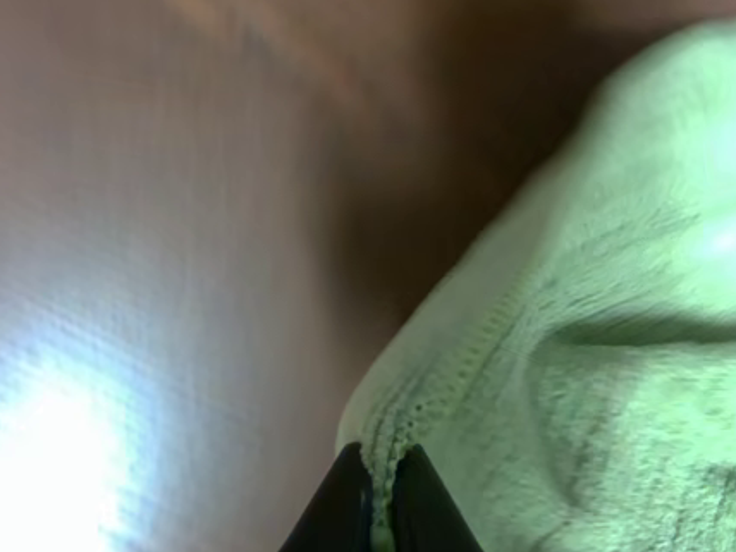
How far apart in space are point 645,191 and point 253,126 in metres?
0.167

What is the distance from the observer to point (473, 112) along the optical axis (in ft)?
0.702

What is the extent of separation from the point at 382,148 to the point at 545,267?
86 mm

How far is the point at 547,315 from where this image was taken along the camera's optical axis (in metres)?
0.237

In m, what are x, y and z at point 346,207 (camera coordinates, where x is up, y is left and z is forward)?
(0.025, 0.008, 0.207)

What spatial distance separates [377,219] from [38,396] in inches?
5.21

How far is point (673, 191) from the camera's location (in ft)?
0.793

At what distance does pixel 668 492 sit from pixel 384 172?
0.639 ft

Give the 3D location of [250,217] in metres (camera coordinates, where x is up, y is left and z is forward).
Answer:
(0.021, 0.042, 0.200)

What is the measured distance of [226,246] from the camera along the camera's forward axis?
0.654ft

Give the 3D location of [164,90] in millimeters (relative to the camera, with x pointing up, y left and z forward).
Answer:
(64, 70, 192)

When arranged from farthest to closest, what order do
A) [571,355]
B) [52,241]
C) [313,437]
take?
[571,355] → [313,437] → [52,241]

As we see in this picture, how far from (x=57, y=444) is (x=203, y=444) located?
0.159ft

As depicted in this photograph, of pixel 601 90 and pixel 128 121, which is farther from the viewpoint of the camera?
pixel 601 90

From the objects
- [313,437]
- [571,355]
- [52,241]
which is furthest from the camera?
[571,355]

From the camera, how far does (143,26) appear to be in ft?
0.622

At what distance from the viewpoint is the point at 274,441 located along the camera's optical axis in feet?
0.679

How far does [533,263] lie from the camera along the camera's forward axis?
0.230 meters

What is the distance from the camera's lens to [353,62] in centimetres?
20.4

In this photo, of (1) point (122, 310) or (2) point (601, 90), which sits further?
(2) point (601, 90)

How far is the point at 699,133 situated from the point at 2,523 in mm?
310

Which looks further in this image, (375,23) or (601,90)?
(601,90)

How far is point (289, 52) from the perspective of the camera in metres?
0.199
